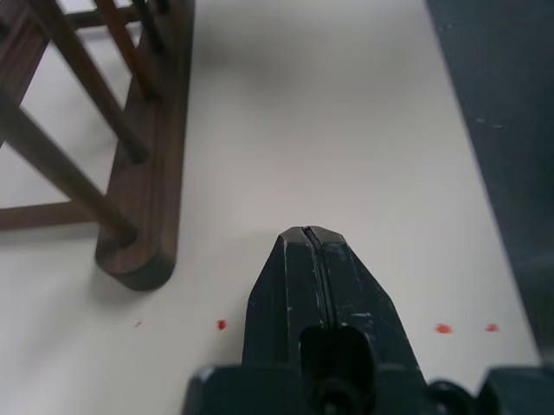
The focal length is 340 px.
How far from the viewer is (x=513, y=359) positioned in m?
0.106

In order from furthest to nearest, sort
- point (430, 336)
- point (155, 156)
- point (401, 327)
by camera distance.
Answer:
point (155, 156), point (430, 336), point (401, 327)

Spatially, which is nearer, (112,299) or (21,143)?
(21,143)

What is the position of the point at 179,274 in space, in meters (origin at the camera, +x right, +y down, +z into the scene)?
(-0.037, 0.025, 0.131)

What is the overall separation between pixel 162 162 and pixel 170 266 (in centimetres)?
4.2

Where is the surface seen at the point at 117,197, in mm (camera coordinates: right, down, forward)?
(-60, -5, 129)

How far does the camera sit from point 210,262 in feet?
0.433

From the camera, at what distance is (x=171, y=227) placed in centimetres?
13.2

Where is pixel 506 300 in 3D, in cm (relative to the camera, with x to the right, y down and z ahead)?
(7.9, 3.1, 11.5)

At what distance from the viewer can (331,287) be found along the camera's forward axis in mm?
68

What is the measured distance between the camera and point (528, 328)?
110mm

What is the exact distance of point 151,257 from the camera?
0.115 meters

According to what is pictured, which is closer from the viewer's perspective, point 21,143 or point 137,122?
point 21,143

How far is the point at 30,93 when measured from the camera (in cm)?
19.9

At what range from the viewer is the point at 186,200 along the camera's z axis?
14.9cm

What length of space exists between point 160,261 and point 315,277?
0.069m

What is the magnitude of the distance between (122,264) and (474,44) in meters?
0.213

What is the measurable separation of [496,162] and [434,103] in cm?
4.2

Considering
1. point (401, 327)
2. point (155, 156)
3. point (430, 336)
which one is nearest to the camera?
point (401, 327)

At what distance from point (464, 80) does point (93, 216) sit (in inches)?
7.21

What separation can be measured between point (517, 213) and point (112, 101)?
157 mm

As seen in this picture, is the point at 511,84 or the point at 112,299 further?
the point at 511,84

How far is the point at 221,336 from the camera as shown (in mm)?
116
